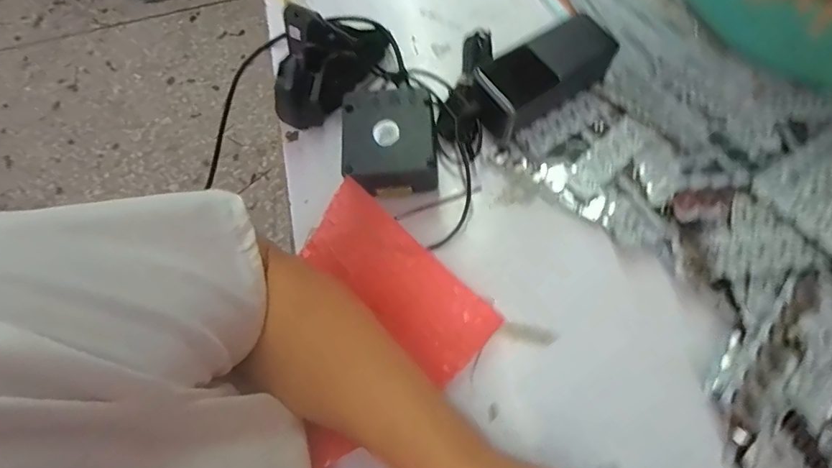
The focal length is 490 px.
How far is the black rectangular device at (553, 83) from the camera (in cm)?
41.9
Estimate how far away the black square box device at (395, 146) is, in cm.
40.7
